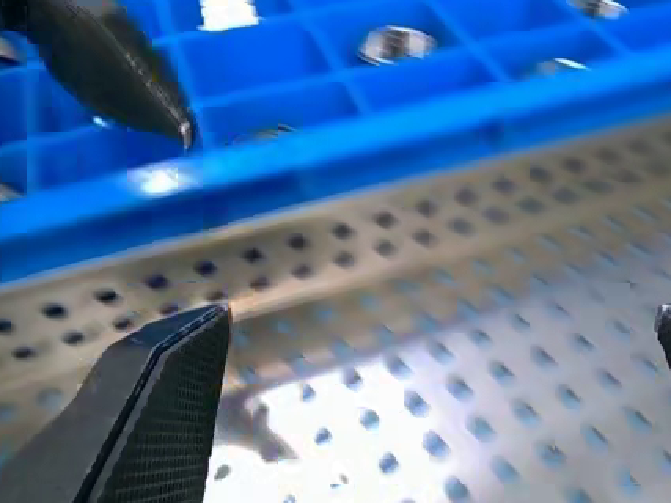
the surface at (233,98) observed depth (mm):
229
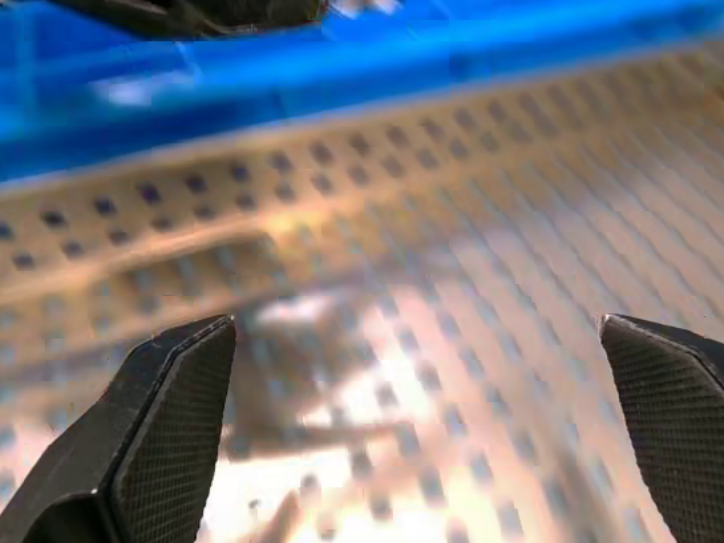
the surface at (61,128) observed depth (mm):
138
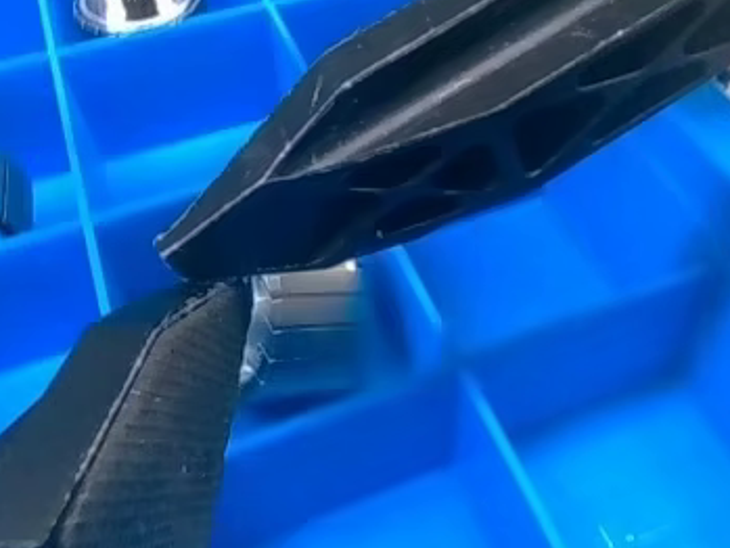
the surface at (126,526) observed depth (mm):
72
